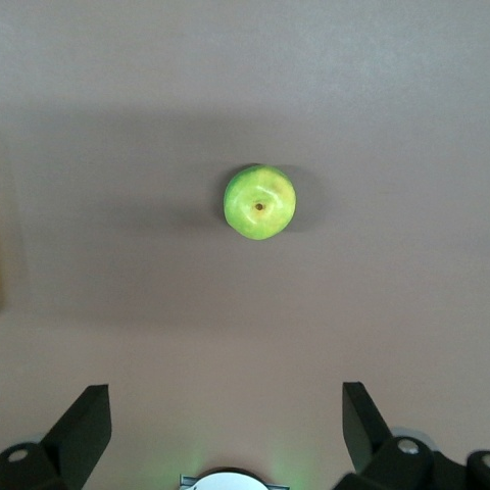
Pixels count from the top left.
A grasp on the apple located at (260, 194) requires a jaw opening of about 8.0 centimeters.
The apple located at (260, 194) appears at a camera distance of 41.3 centimeters.
